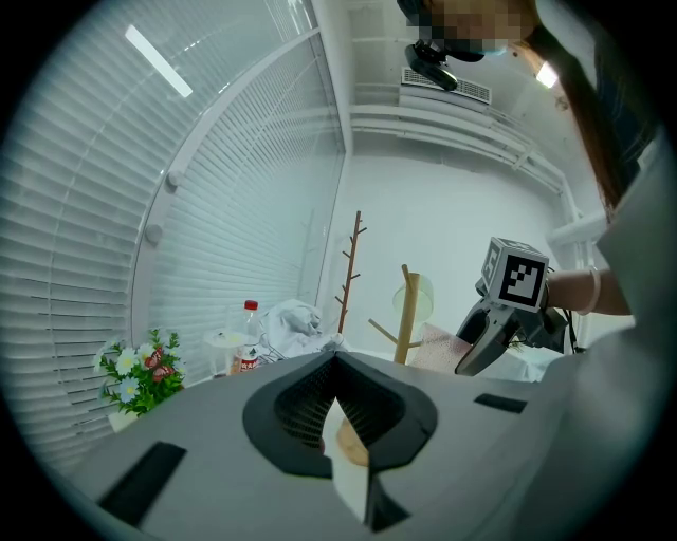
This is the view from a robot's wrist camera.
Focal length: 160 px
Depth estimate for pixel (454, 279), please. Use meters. Around 1.332m.
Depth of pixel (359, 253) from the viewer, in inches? Somewhere near 57.5in.
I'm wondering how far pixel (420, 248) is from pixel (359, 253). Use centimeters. It's about 58.7cm.
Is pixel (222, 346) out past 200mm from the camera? yes
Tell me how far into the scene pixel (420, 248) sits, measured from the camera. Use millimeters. The depth is 1401mm.
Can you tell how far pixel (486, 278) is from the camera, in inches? About 6.9in.
